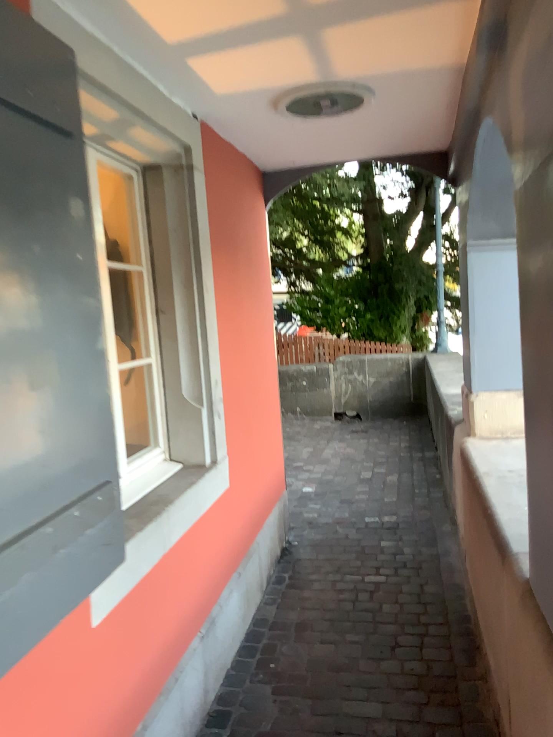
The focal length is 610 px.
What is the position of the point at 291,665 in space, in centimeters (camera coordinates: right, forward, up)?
(6, 238, -119)

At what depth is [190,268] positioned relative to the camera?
7.92ft

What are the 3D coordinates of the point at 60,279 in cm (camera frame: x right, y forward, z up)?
(-46, 132, 17)

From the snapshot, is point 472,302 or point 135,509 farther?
point 472,302

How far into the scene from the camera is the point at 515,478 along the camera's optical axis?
1.95m

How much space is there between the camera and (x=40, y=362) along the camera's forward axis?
123cm

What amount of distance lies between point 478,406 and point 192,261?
1.69m

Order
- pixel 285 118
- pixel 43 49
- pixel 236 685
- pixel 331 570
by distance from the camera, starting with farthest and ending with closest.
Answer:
pixel 331 570 → pixel 285 118 → pixel 236 685 → pixel 43 49

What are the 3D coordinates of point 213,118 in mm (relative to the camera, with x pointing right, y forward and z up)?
(-260, 2564, 1015)

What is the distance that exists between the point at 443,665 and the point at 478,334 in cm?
158

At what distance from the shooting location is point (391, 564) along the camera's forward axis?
315 centimetres

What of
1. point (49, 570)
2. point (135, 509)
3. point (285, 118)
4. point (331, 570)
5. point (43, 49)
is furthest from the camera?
point (331, 570)

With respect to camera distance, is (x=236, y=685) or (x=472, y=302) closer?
(x=236, y=685)

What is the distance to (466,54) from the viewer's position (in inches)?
74.3

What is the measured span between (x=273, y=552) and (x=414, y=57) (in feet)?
8.16

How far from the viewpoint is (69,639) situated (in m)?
1.39

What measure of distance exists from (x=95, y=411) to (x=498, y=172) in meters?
2.04

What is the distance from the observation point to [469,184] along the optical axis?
282 centimetres

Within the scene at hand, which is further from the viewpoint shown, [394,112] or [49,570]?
[394,112]

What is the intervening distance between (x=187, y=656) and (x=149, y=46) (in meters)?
1.94

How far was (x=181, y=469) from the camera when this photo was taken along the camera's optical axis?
2.28m

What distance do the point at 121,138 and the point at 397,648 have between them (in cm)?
217

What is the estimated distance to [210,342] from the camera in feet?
7.99
